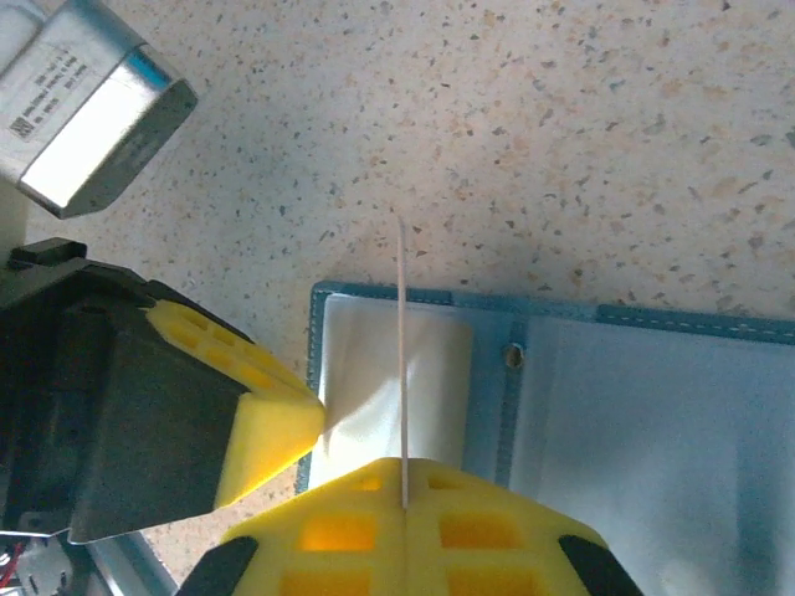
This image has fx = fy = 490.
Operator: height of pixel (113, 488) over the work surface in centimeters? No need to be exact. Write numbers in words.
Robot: seven centimetres
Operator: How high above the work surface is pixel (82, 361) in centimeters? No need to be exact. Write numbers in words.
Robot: eight centimetres
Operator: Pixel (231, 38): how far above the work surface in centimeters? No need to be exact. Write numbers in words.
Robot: zero centimetres
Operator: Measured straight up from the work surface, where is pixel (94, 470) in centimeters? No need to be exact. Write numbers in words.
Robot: eight centimetres
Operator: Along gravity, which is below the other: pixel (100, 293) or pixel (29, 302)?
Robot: pixel (100, 293)
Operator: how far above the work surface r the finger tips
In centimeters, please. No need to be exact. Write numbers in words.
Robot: five centimetres
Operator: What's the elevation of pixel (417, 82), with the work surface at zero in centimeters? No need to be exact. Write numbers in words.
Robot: zero centimetres
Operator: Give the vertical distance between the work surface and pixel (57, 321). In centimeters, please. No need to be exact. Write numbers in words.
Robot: eight centimetres
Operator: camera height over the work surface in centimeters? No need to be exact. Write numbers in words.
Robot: thirteen centimetres
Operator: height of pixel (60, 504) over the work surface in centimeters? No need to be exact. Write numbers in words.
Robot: eight centimetres
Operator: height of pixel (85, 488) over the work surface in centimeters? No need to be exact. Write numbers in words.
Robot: eight centimetres
